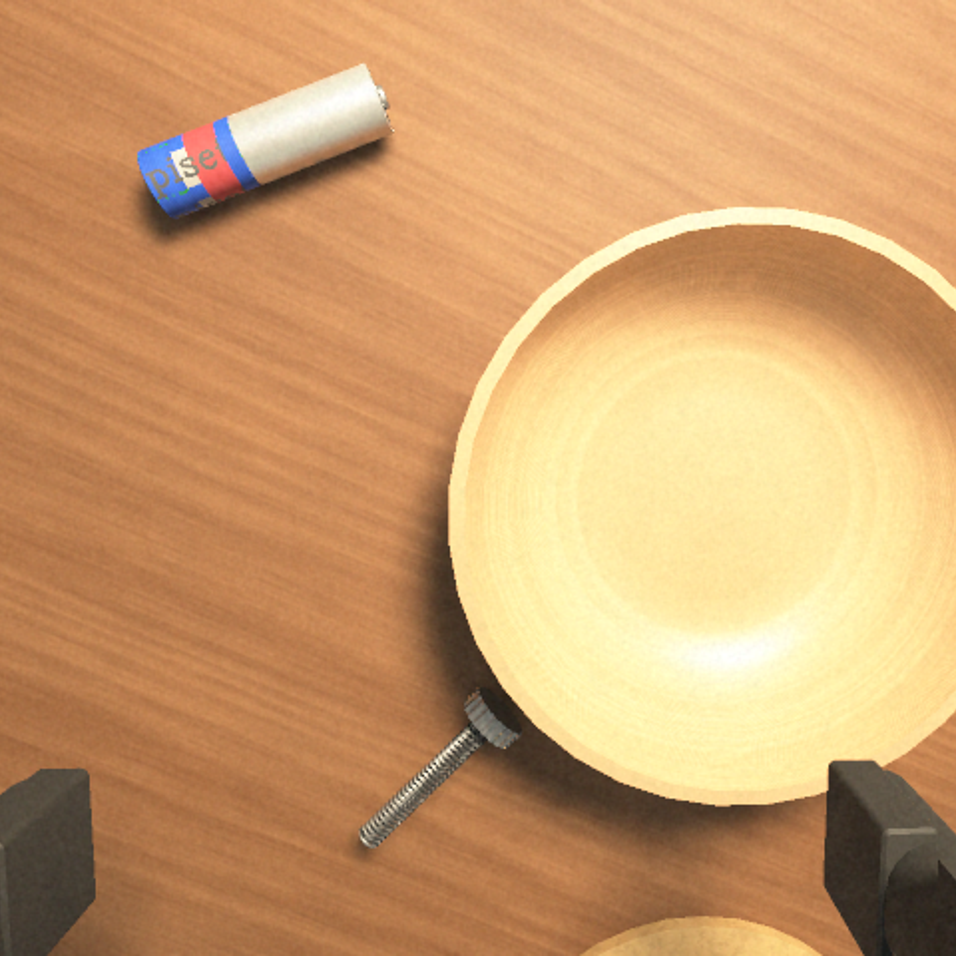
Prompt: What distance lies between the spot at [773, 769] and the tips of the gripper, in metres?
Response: 0.077 m

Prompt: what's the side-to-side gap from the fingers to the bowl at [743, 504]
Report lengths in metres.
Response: 0.059 m to the right

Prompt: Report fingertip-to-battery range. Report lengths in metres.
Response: 0.136 m

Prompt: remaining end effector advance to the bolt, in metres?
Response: 0.064 m

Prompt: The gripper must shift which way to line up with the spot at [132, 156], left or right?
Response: left

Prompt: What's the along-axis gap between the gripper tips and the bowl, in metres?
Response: 0.071 m

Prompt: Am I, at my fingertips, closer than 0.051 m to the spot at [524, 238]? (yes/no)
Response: no

